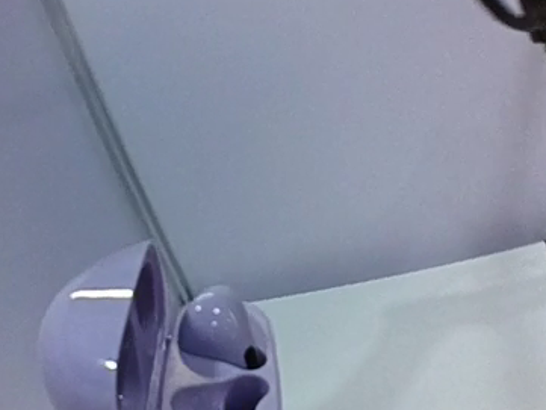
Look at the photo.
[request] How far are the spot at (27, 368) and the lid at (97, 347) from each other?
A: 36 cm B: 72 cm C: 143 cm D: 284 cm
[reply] B: 72 cm
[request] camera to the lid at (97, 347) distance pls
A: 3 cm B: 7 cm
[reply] B: 7 cm
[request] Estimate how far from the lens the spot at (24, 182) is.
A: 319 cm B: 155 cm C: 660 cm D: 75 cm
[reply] D: 75 cm
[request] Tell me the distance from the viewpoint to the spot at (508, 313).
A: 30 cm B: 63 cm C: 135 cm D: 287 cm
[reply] B: 63 cm
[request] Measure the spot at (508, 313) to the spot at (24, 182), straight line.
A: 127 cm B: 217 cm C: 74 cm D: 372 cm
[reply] C: 74 cm
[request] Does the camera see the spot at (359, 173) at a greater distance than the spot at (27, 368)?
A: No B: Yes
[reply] B: Yes
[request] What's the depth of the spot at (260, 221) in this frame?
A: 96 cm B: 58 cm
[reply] A: 96 cm
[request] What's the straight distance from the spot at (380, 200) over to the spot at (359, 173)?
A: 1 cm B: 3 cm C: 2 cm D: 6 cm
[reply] D: 6 cm
